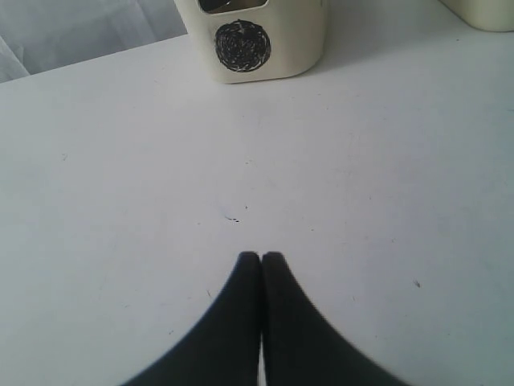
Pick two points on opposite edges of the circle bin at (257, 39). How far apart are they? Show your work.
Physical span ≈ 15.5 cm
Edges: (193, 41), (324, 41)
Apparent span = 324 − 193 = 131 px
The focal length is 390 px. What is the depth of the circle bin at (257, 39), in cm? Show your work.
Distance = focal length × physical span / apparent span = 390 × 15.5 / 131 = 46.1 cm
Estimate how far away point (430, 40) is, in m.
0.471
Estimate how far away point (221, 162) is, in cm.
39.0
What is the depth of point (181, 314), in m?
0.270
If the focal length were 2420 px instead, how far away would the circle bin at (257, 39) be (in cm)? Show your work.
Distance = focal length × physical span / apparent span = 2420 × 15.5 / 131 = 286.3 cm
